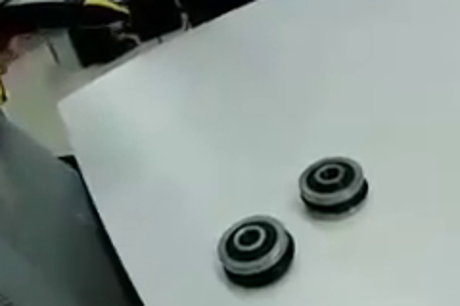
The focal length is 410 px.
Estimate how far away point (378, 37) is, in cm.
47.3
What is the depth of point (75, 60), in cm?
360.4
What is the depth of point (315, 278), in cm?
21.7
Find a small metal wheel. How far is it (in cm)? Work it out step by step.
Pixel: (255, 249)
Edges: (219, 251), (294, 251)
Size in pixels = 294 - 219 = 75 px
True size ≈ 4.3 cm
Distance = focal length · true size / size in pixels = 410 · 4.3 / 75 = 23.5 cm
